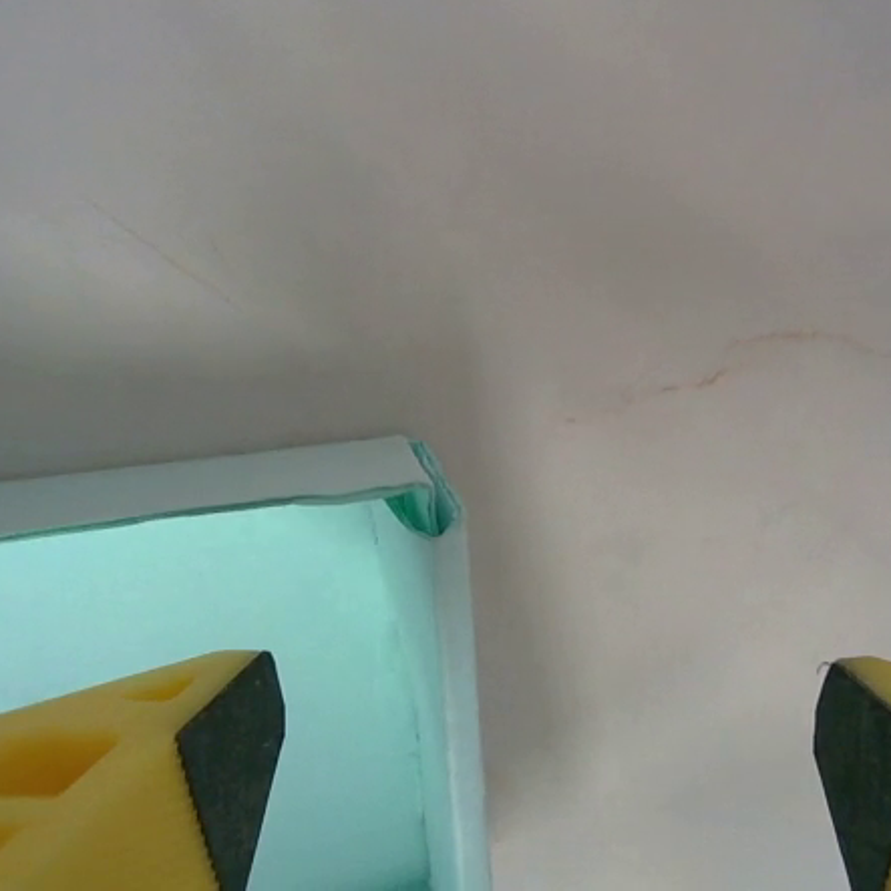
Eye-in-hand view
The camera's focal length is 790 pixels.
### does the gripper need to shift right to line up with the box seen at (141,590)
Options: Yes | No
No

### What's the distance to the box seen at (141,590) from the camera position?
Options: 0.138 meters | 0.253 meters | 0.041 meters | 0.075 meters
0.138 meters

